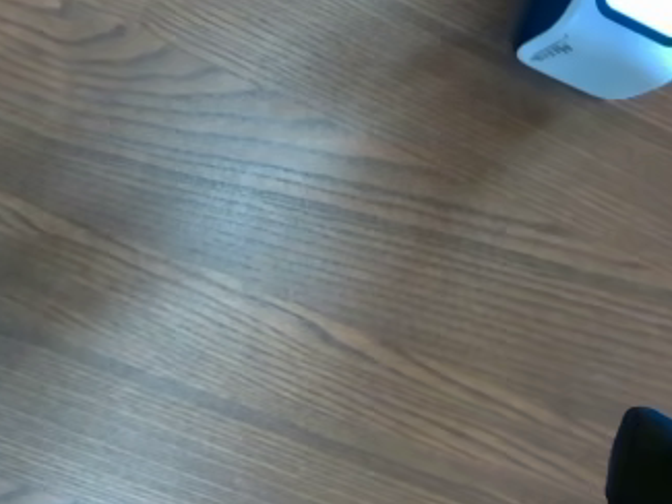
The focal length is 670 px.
Input: For this image, determine the depth of the spot at (631,277). Report lengths in centimeters.
Output: Looks like 51.6 cm.
Input: Check whether the distance from the camera to the spot at (114,436) is below 100 cm. (Y/N)
Output: Y
Input: Say whether the spot at (15,410) sits closer to the lens than the spot at (563,300) does. (Y/N)
Output: Y
Input: Range to the spot at (367,350) in centimeters?
Output: 45.7 cm from the camera.
